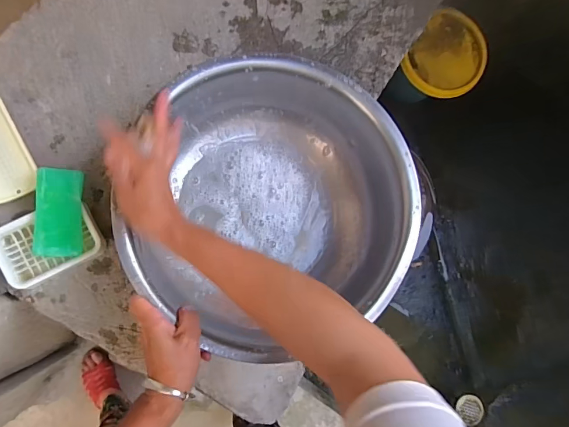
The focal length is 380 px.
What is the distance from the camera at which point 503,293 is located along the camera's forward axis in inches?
62.53

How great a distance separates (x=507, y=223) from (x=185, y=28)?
146.4 centimetres

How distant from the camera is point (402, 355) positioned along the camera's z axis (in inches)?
12.25

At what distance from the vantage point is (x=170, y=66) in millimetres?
551

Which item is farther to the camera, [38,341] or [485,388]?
[485,388]

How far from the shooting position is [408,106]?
5.081ft

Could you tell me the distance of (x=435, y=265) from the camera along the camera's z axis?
1.549m

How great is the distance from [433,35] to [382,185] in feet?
3.609

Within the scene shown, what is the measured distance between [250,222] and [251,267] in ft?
0.619

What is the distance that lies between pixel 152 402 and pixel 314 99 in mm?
422

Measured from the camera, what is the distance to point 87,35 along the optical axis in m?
0.527

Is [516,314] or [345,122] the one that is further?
[516,314]

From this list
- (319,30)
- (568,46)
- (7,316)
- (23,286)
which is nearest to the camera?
(23,286)

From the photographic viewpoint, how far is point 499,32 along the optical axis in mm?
1478

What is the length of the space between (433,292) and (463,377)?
358mm

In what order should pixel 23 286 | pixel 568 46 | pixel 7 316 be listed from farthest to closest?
1. pixel 568 46
2. pixel 7 316
3. pixel 23 286

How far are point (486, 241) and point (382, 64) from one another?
118.5cm

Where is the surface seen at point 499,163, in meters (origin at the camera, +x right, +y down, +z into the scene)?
(0.828, -0.191, 1.592)

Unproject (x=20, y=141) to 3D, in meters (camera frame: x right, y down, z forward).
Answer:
(-0.334, -0.091, 0.457)

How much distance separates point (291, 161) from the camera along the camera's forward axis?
1.881 feet

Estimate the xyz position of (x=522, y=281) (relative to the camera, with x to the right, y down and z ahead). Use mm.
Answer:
(909, 266, 1570)

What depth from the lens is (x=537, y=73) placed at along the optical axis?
150.9 cm

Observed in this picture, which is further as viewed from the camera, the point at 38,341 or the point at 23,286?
the point at 38,341
